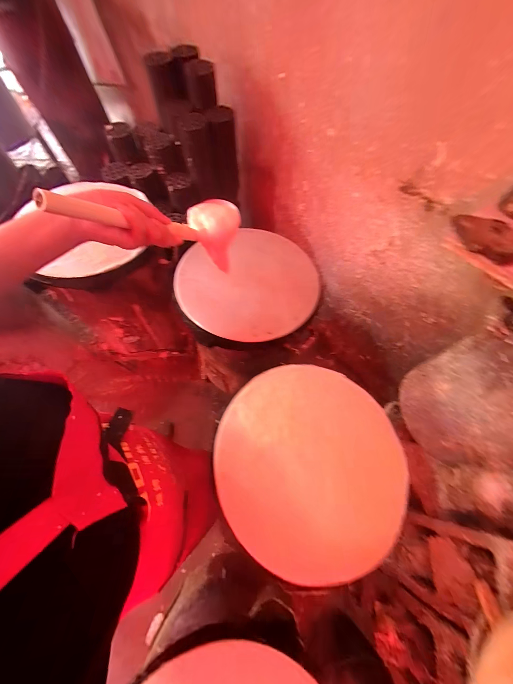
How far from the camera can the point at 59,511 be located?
0.626 ft

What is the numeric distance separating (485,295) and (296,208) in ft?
2.454

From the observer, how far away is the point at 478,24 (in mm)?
518

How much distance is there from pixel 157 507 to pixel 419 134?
1035 millimetres

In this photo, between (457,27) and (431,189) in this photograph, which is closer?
(457,27)

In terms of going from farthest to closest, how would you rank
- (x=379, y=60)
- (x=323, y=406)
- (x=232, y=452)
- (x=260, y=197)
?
(x=260, y=197)
(x=379, y=60)
(x=323, y=406)
(x=232, y=452)

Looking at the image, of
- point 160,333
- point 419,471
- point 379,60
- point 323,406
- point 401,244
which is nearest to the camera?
point 323,406

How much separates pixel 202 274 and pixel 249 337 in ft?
0.717

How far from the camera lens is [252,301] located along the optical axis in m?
0.645

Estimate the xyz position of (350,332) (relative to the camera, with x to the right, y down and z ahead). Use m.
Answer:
(0.478, -0.049, 1.299)

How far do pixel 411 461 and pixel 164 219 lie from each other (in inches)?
36.82

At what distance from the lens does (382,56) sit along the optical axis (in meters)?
0.625

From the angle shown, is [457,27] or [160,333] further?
[160,333]

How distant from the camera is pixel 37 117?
163.0cm

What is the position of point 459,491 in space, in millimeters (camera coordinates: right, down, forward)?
(531, 391, 667)

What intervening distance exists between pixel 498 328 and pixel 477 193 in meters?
0.372

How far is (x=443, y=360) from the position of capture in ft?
2.385

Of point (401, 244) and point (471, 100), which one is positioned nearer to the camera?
point (471, 100)

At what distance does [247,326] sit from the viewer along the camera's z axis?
61.0 centimetres

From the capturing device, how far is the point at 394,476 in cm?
49.6

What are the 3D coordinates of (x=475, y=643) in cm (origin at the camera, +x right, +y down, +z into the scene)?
(36.7, 50.5, 42.8)

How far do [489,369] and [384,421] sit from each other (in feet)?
0.899

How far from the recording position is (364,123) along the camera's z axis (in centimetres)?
74.1
